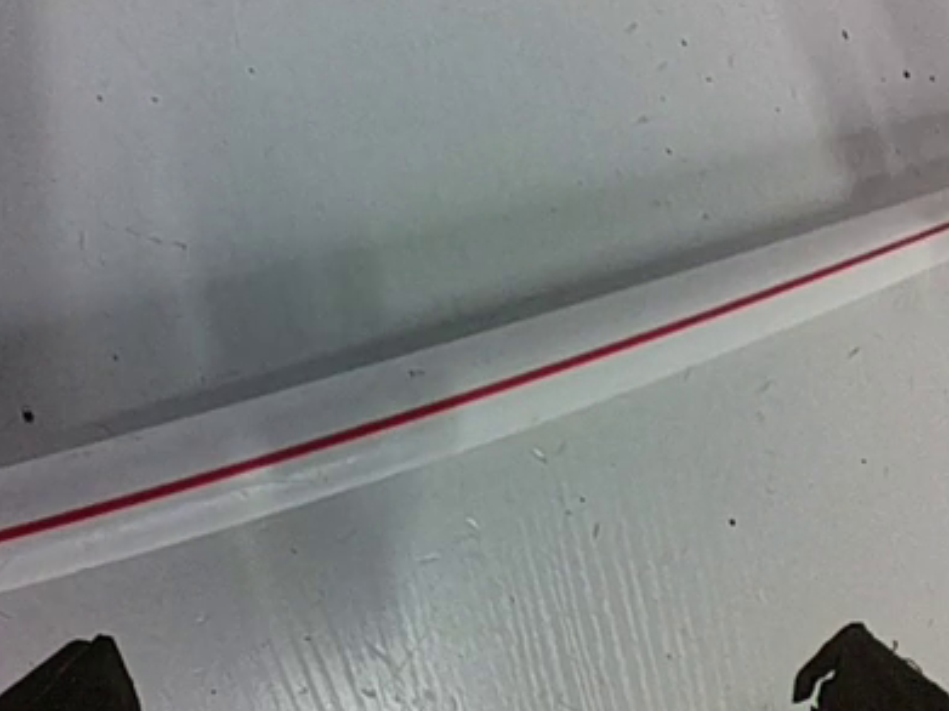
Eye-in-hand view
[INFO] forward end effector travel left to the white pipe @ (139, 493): 7.3 cm
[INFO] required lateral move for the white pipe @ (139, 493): left
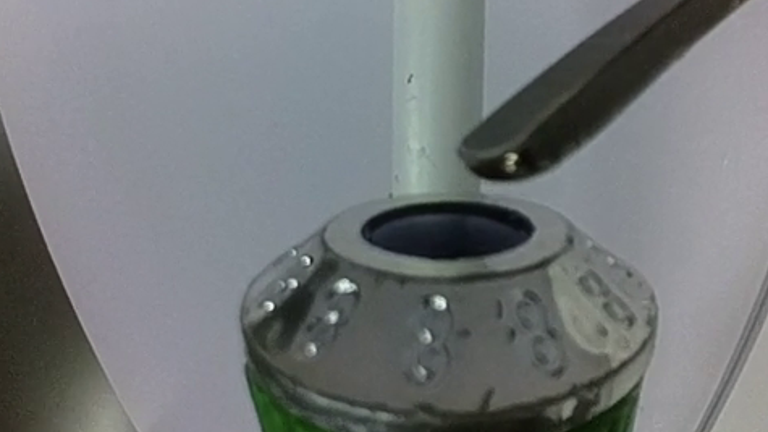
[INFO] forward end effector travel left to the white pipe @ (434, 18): 7.7 cm
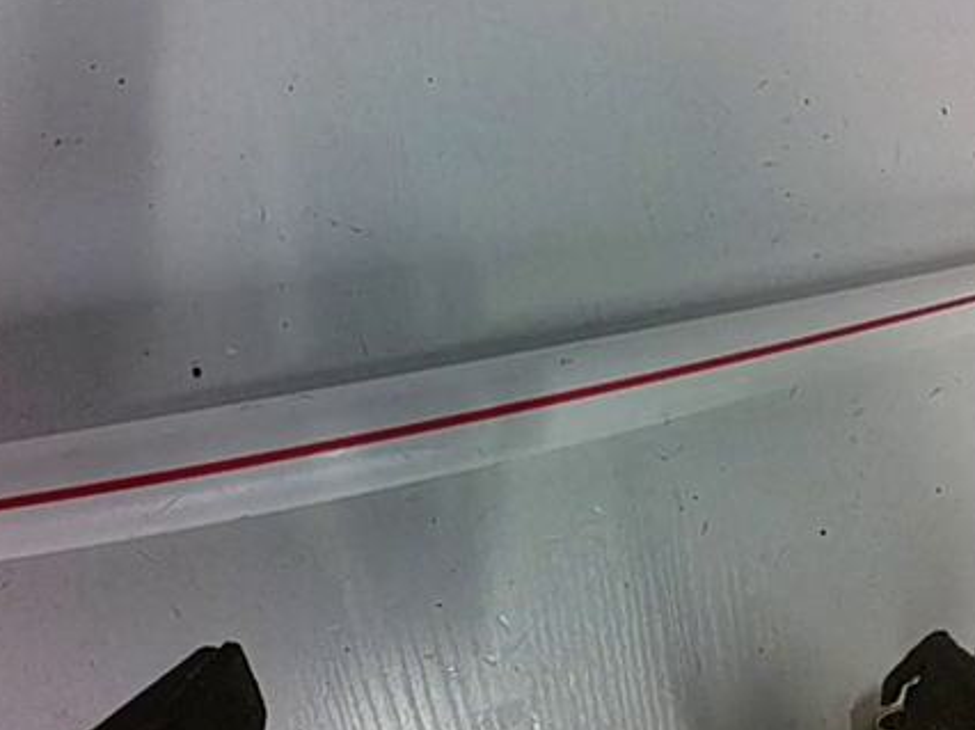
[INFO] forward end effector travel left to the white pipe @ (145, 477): 6.6 cm
